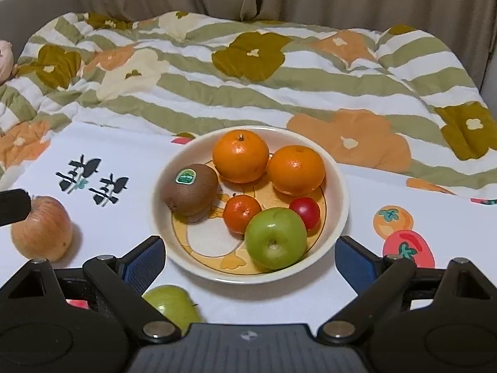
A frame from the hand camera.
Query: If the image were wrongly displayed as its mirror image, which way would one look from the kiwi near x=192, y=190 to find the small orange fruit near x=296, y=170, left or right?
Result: Left.
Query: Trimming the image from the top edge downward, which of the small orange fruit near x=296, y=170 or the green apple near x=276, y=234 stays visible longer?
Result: The green apple.
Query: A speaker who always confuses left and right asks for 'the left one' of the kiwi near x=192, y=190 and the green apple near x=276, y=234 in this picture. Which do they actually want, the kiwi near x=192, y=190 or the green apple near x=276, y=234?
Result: The green apple.
